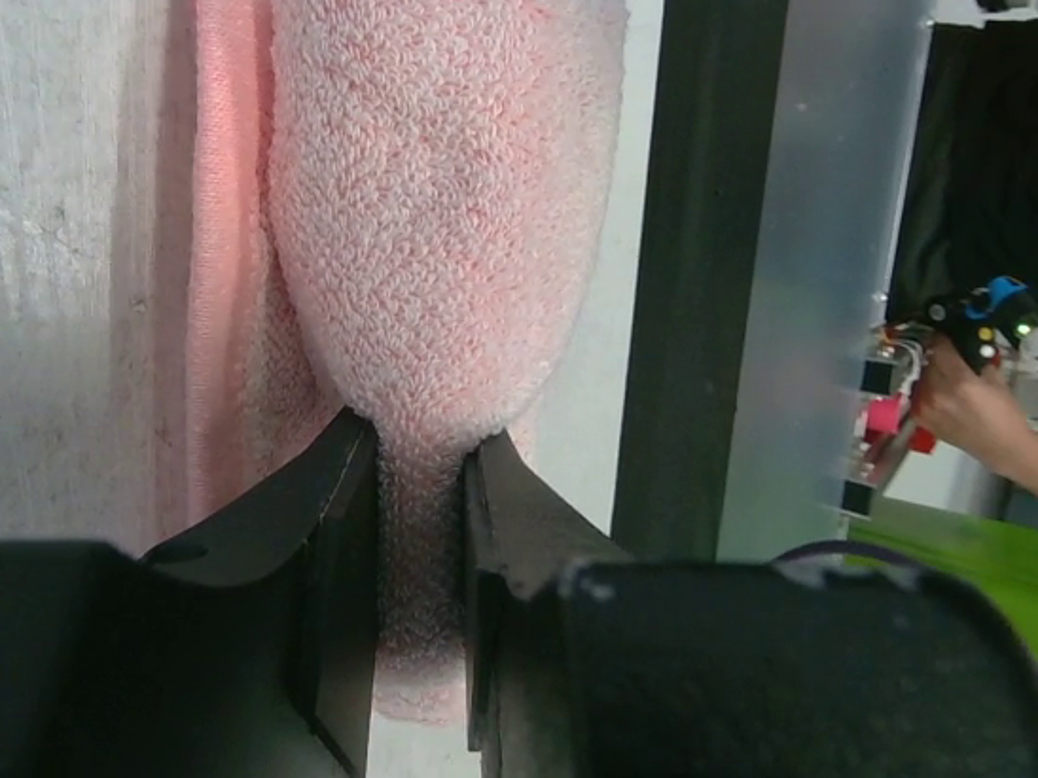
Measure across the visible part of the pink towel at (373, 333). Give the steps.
True span ≈ 6.4 cm
Edge pixels: (192, 321), (563, 346)
Span in pixels = √((563 − 192)² + (346 − 321)²) = 372 px
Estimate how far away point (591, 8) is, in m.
0.124
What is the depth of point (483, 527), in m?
0.086
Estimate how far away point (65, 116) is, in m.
0.112
